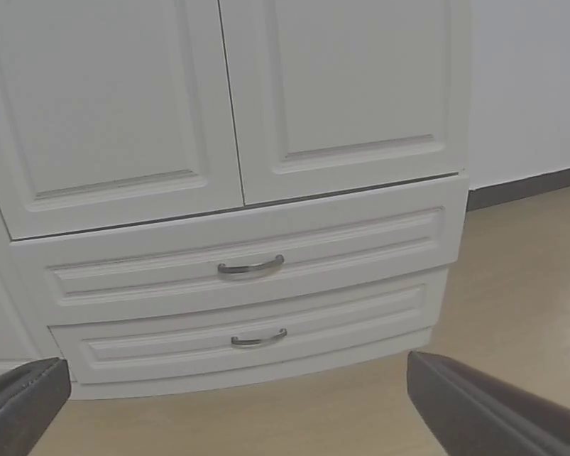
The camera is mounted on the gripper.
Going straight from the surface at (407, 7) to the surface at (281, 137) covers 27 cm.
The surface at (384, 67) is at a depth of 52 cm.
The surface at (121, 388) and the surface at (318, 351) sit about 44 cm from each other.
The camera sees the surface at (407, 7) at a depth of 48 cm.
In this image, the depth of the surface at (121, 388) is roughly 74 cm.
A string stretched from the surface at (69, 352) to the surface at (384, 67) would measure 77 cm.
Relative to the camera, the surface at (69, 352) sits at a depth of 65 cm.
From the lens, the surface at (318, 351) is about 77 cm away.
